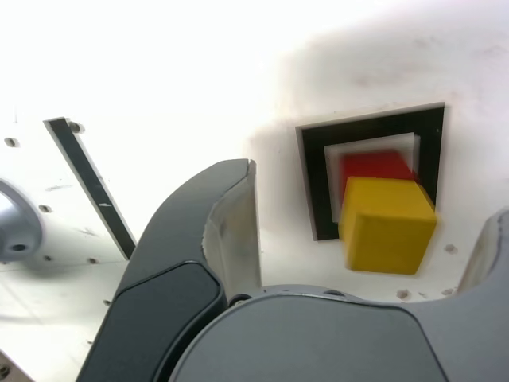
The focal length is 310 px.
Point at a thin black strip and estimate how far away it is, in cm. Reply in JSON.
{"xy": [90, 184], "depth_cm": 26.7}
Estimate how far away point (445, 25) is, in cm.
17.7
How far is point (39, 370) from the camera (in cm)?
47.1
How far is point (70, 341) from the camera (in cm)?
41.4
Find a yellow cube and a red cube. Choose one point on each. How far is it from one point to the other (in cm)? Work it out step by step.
Yellow cube: pixel (386, 224), depth ~ 16.0 cm
Red cube: pixel (375, 165), depth ~ 20.5 cm
Difference across the image ~ 3.6 cm
Depth difference = 20.5 - 16.0 = 4.5 cm
Distance = sqrt(difference across the image**2 + depth difference**2) = sqrt(3.6**2 + 4.5**2) = 5.8 cm
